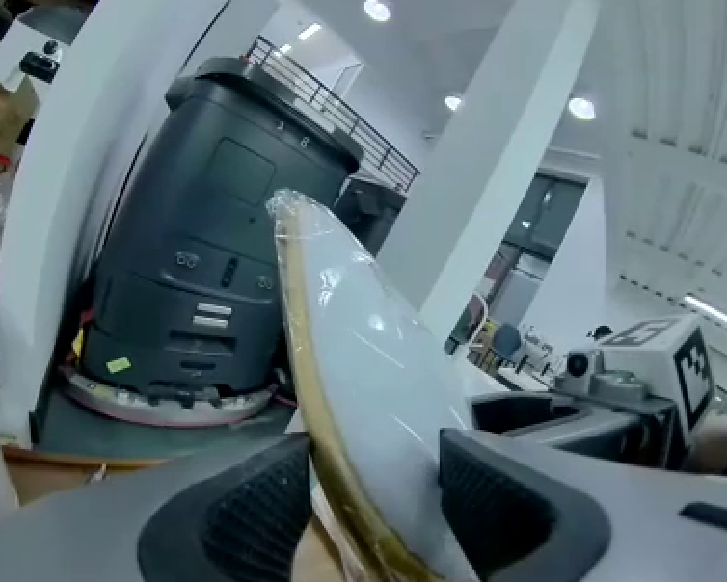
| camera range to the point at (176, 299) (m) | 0.679 |
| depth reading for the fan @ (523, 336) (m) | Fan not found. |
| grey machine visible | Yes. |
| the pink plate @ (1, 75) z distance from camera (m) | Not found. |
